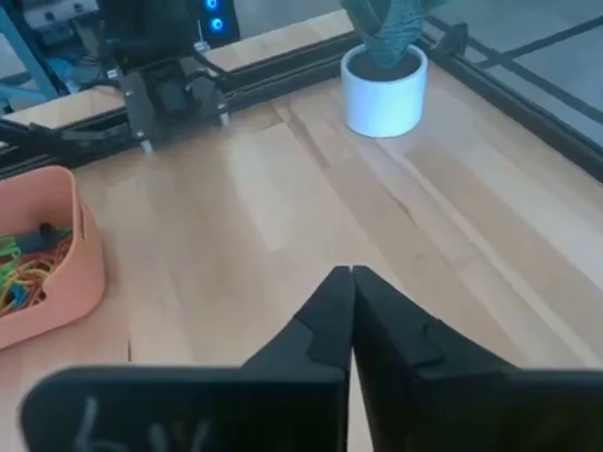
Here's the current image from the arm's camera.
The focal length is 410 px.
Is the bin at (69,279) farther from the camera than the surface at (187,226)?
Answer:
nope
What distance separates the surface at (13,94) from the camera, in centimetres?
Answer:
184.2 centimetres
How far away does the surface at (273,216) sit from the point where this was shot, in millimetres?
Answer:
433 millimetres
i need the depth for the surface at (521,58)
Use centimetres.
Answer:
214.1 centimetres
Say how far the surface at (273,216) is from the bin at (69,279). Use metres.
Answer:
0.194 metres
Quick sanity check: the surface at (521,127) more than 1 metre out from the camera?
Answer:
nope
